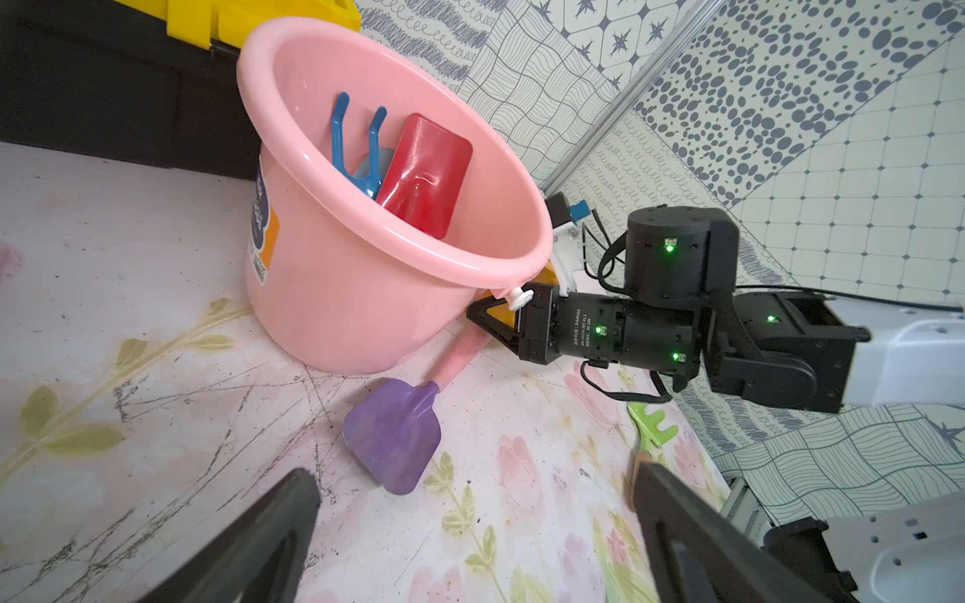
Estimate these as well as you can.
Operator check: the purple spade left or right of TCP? Left
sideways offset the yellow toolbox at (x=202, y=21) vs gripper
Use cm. Left 17.8 cm
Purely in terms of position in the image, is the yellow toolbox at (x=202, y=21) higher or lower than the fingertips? Higher
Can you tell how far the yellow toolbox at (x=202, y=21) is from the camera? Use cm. Roughly 22.0 cm
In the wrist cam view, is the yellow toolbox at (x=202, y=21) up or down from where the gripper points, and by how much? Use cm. Up 13.7 cm
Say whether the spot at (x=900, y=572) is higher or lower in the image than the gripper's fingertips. Lower
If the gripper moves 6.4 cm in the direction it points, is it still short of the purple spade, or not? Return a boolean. True
